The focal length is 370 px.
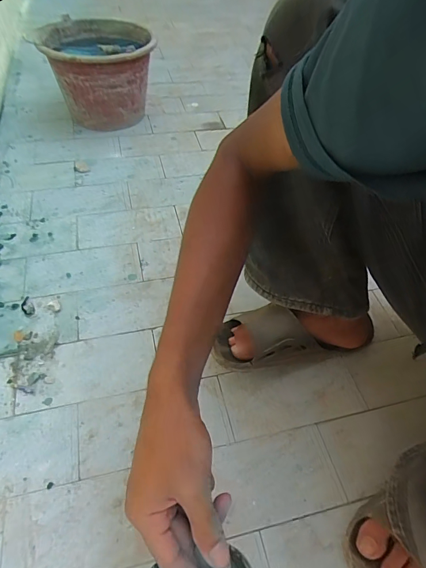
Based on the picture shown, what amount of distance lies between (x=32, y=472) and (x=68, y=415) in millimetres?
76

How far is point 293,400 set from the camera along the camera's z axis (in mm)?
548

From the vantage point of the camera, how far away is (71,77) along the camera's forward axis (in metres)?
0.818

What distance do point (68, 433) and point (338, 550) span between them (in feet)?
1.174

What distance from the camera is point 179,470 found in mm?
261

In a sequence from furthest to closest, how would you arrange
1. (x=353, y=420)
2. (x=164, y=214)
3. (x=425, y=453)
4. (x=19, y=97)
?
(x=19, y=97) → (x=164, y=214) → (x=353, y=420) → (x=425, y=453)

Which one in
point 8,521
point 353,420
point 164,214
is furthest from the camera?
point 164,214

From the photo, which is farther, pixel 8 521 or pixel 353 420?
pixel 353 420

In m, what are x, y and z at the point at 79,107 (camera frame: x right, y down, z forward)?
(-0.316, -0.416, 0.884)

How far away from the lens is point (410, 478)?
35.5cm

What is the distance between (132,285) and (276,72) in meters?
0.406

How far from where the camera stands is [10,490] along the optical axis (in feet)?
1.471

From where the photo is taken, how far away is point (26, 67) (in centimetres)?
110.7

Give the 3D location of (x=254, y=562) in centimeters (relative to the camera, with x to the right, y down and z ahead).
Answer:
(4.6, 31.1, 41.9)

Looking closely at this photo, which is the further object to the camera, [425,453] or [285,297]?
[285,297]

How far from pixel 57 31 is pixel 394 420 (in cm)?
105.5

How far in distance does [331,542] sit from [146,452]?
30.9cm

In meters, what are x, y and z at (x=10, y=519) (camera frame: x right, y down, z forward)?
(-0.232, 0.269, 0.429)

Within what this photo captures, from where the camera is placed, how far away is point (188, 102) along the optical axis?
42.04 inches

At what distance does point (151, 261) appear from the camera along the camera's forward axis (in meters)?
0.694

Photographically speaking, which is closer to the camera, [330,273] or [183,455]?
[183,455]

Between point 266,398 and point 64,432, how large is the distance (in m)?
0.281

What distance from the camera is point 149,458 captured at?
0.875 feet
